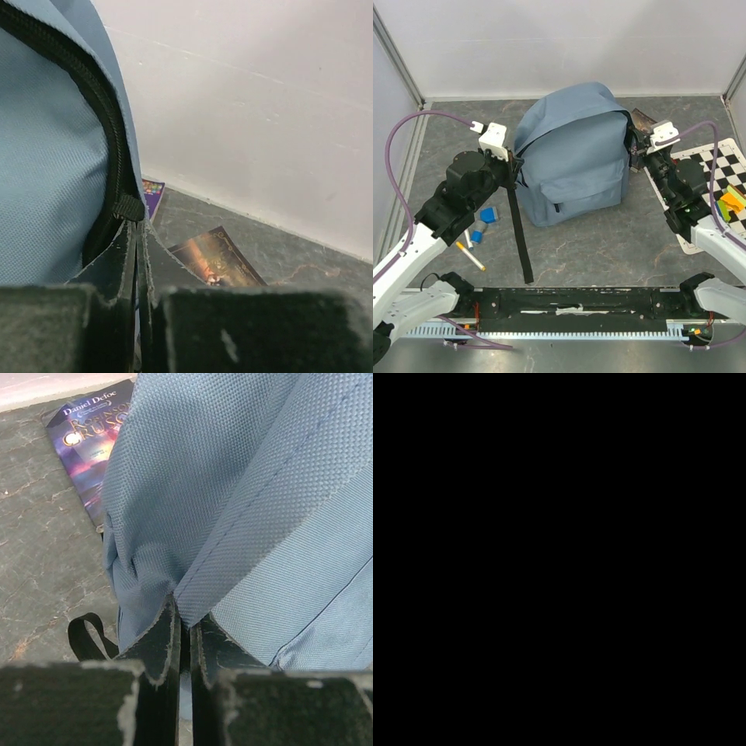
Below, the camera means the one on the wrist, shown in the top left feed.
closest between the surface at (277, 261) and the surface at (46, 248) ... the surface at (46, 248)
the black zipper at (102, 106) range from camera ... 12.6 cm
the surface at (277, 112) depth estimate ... 54.0 cm
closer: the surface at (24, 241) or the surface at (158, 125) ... the surface at (24, 241)
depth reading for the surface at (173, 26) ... 50.3 cm
